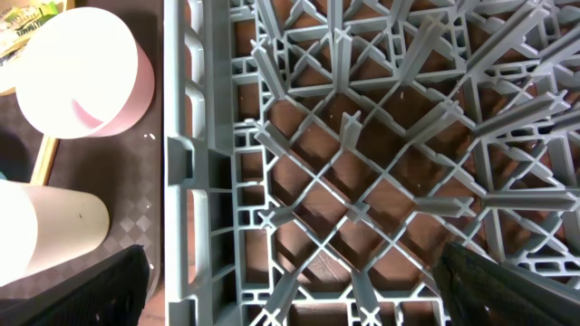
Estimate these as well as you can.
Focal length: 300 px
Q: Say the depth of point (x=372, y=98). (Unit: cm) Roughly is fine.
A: approximately 26 cm
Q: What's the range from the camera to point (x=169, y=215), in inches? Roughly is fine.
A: approximately 7 in
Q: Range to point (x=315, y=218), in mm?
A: approximately 256 mm
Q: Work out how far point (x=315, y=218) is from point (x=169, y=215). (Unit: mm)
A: approximately 129 mm
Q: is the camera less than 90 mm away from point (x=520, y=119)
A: nope
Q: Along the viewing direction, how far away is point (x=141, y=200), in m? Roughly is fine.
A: approximately 0.28 m
